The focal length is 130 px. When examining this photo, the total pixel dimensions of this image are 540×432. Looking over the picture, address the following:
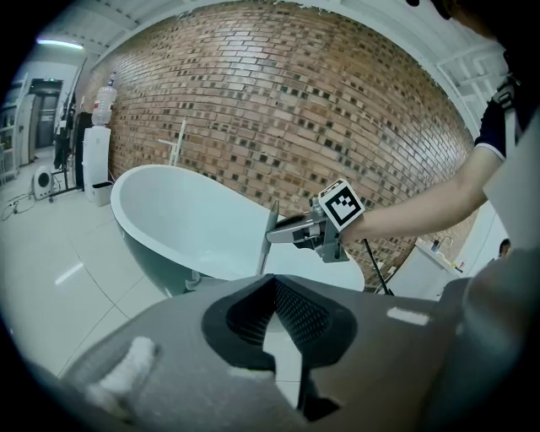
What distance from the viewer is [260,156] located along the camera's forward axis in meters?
0.78

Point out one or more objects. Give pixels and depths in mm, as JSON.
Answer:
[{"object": "handle", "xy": [264, 248], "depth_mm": 281}]

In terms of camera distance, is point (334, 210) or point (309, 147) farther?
point (309, 147)

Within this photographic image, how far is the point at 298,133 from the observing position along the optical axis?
70.8 centimetres

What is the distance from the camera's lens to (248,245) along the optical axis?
0.85 meters

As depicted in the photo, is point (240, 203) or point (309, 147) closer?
point (309, 147)

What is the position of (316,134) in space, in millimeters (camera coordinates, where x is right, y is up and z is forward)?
(281, 496, 697)

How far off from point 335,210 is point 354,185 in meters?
0.76

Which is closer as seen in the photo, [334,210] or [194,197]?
[334,210]

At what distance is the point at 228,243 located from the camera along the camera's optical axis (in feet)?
2.78

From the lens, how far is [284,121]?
27.17 inches

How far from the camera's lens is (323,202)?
0.682 feet

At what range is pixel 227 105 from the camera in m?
0.67

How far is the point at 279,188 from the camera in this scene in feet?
2.76

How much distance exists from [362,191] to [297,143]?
56.2cm

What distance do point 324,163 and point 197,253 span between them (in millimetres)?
1006

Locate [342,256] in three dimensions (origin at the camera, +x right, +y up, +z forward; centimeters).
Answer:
(16.0, -9.5, 25.8)

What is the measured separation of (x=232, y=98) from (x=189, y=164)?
56.2cm
